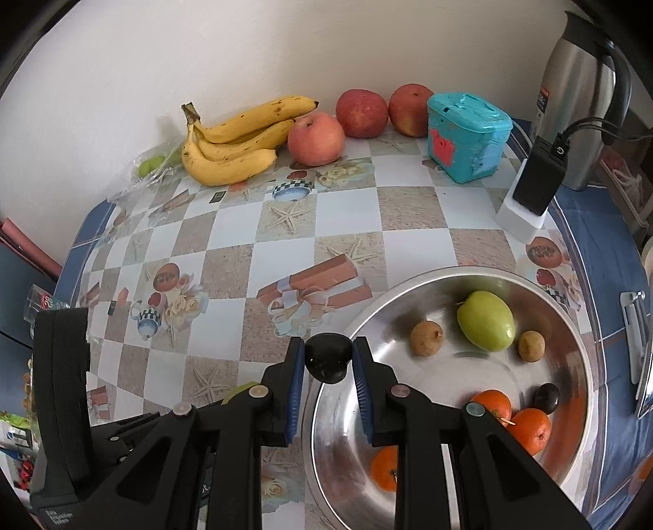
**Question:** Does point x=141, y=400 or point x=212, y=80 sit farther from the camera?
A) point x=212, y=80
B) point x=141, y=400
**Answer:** A

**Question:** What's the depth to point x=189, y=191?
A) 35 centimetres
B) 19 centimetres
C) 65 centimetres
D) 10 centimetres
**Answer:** A

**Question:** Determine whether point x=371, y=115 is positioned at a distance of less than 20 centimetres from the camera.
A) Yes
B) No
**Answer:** B

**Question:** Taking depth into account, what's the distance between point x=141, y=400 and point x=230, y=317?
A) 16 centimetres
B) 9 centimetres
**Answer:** A

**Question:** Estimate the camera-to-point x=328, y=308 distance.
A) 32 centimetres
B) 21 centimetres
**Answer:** B

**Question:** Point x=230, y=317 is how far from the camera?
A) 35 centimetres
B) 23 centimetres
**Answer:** B

